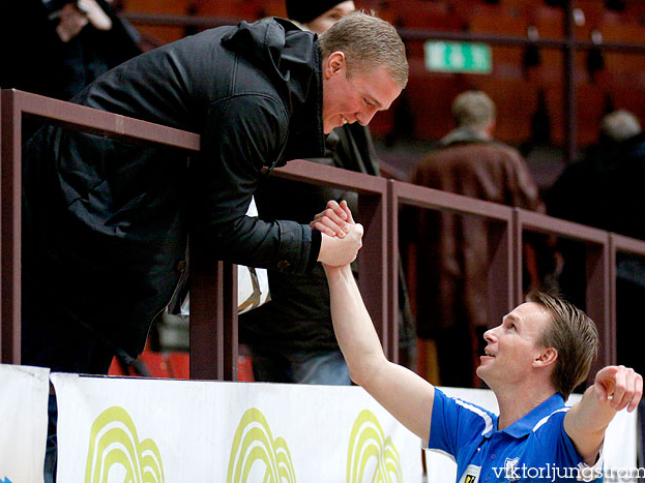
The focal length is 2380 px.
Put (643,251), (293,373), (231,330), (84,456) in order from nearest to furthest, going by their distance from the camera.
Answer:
(84,456), (231,330), (293,373), (643,251)

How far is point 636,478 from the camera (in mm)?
9432

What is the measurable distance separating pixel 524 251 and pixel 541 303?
622 centimetres

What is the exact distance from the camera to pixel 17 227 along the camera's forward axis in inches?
188

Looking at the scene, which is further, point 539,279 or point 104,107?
point 539,279

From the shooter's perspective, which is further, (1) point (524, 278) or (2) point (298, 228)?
(1) point (524, 278)

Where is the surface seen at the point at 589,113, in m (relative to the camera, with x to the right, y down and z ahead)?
(1.96, -0.94, 17.47)

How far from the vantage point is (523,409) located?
5802 millimetres

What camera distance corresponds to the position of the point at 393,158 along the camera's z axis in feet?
52.0

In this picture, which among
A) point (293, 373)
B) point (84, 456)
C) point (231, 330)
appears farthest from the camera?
point (293, 373)

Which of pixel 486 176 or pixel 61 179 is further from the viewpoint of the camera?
pixel 486 176

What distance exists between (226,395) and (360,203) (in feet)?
5.21

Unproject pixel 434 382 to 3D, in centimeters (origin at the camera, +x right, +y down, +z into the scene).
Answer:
(56, 71, 1200)

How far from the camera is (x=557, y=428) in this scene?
5.37 m

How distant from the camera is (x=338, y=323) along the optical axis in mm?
6109

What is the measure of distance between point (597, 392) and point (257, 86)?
3.41 ft

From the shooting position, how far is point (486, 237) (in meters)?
10.8

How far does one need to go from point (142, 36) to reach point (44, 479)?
8550 millimetres

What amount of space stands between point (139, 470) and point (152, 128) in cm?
77

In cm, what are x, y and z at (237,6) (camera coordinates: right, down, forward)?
(-58, -160, 1623)

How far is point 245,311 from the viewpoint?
6.81 metres

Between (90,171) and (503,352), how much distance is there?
1.22 m

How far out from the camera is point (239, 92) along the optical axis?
525 centimetres
